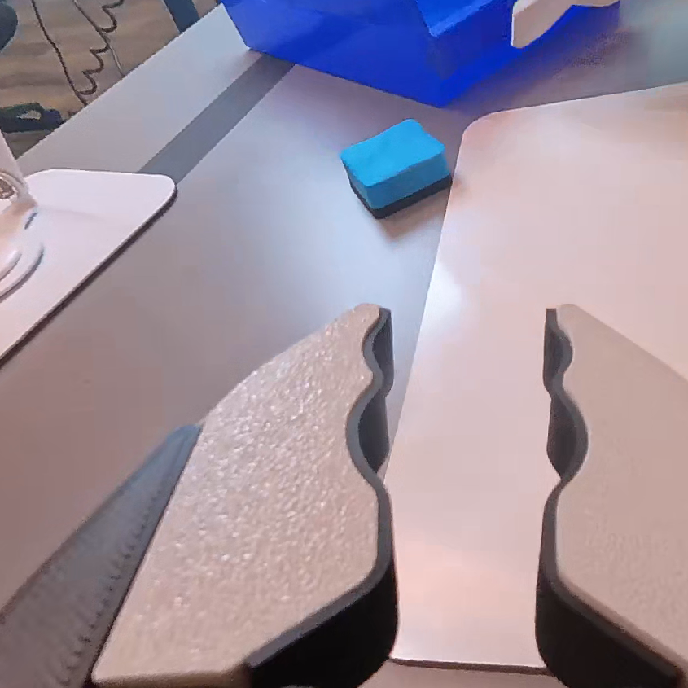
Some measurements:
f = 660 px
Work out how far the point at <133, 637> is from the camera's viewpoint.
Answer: 7.0 cm
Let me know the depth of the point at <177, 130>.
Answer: 53.8 cm
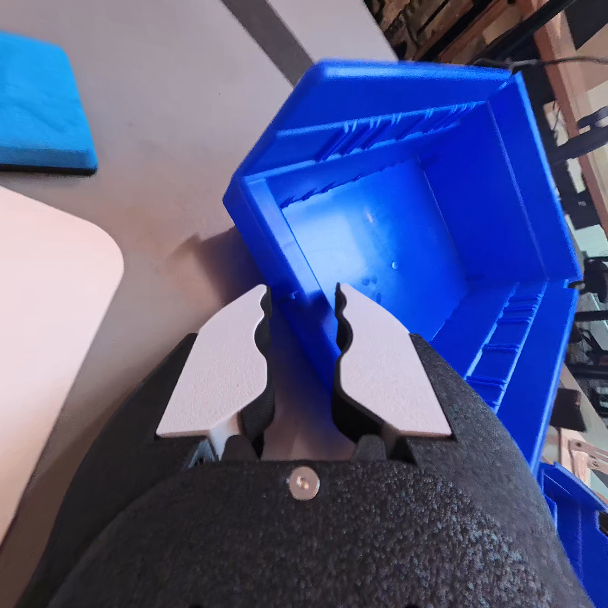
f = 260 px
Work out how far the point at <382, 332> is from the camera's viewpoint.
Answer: 9.4 cm
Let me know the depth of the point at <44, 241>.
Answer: 11.6 cm
